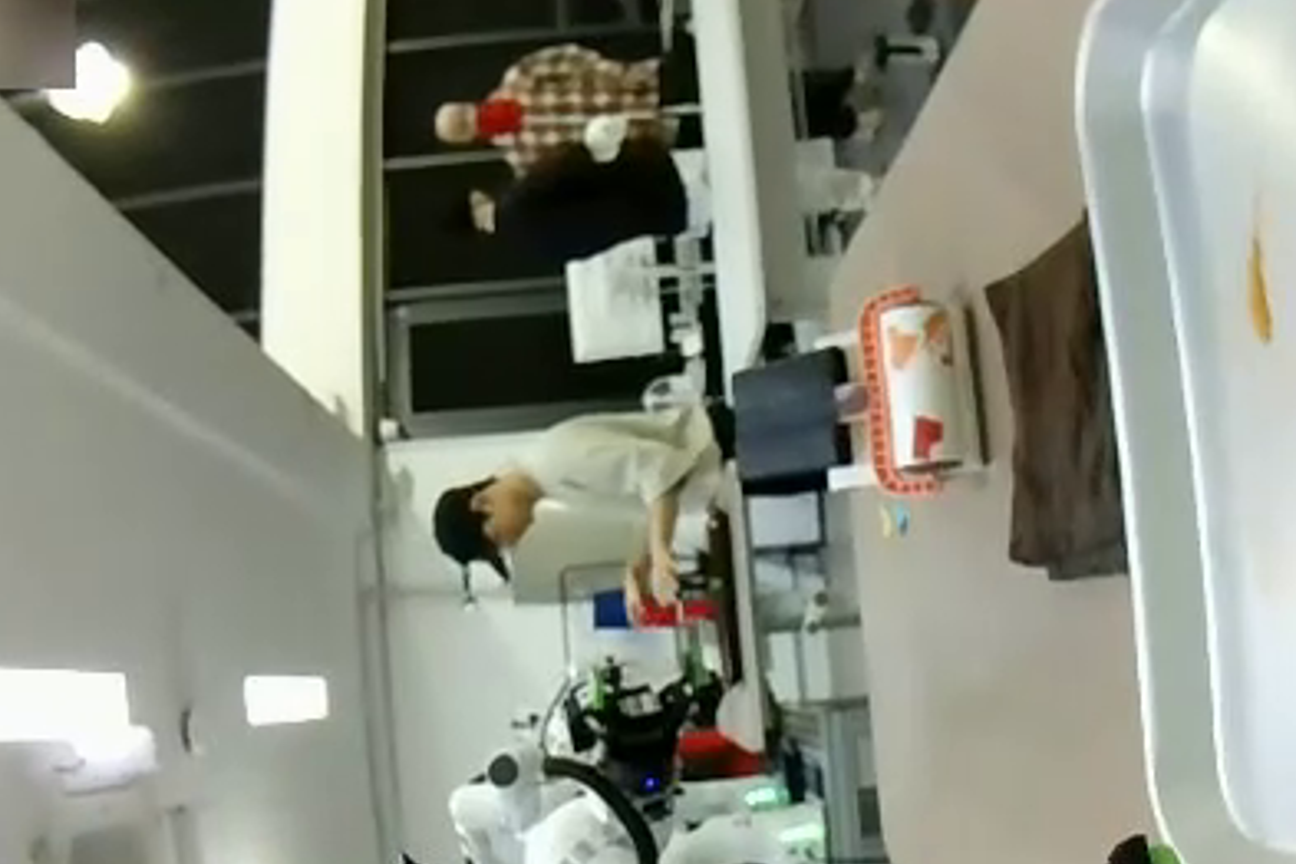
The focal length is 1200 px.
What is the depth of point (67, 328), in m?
3.010
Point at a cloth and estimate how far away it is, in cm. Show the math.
Position in the image: (1066, 519)
Edge pixels: (1041, 255), (1070, 577)
Apparent span = √((1070 - 1041)² + (577 - 255)²) = 323 px
True span ≈ 16.7 cm
Depth = focal length × true span / apparent span = 1200 × 16.7 / 323 = 62.0 cm
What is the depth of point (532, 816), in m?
1.070
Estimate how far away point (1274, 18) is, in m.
0.361
